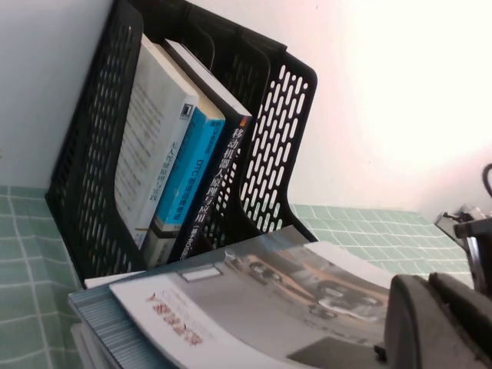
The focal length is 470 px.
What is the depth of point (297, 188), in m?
0.85
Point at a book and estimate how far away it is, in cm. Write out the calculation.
Location: (163, 100)
Opposite edges: (135, 242), (171, 62)
Span in the image = √((171 − 135)² + (242 − 62)²) = 184 px
Actual span ≈ 16.0 cm
Depth = focal length × actual span / span in the image = 470 × 16.0 / 184 = 40.9 cm
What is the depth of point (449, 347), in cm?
7.9
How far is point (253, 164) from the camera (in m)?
0.63
